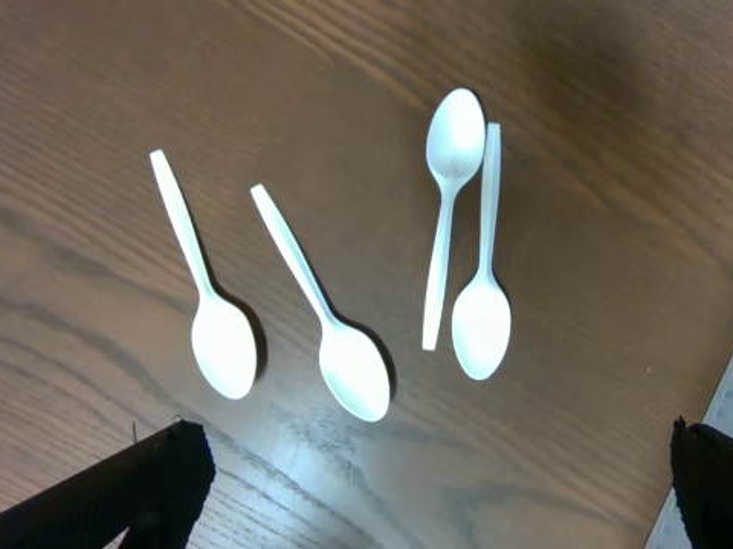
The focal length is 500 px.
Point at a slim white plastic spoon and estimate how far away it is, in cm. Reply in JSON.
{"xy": [457, 128], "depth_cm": 31.9}
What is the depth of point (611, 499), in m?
0.32
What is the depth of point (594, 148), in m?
0.34
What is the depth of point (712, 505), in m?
0.08
